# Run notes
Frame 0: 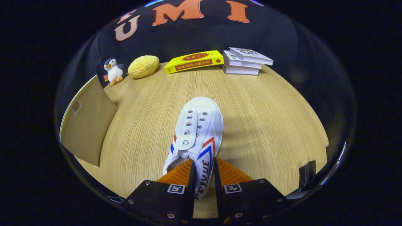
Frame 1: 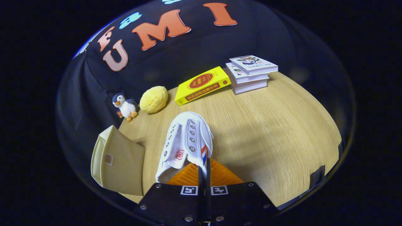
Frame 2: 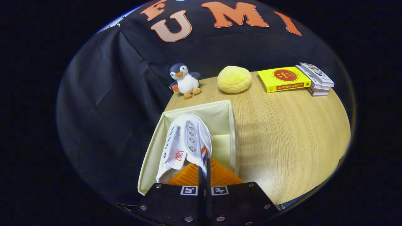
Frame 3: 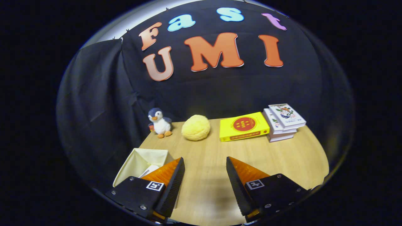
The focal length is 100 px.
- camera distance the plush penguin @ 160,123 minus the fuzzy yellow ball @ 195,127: 0.104 m
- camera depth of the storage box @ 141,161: 0.356 m
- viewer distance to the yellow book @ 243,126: 0.520 m
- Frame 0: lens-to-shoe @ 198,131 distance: 0.152 m
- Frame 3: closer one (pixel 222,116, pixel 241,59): pixel 241,59
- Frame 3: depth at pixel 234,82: 0.661 m
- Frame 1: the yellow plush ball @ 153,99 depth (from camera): 0.453 m
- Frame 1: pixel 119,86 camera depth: 0.710 m
